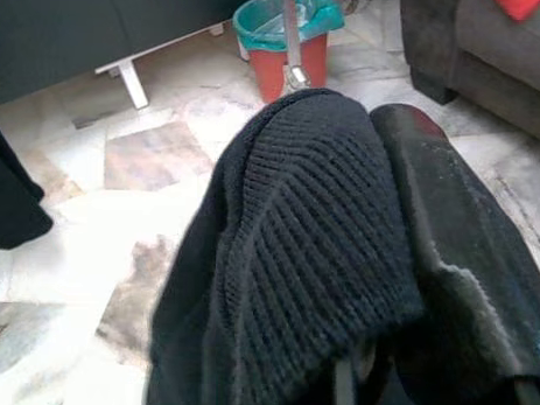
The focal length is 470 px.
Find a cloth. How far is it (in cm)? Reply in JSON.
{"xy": [292, 272], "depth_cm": 5.9}
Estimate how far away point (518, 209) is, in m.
0.981
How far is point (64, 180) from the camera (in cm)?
119.9
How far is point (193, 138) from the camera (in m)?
1.269
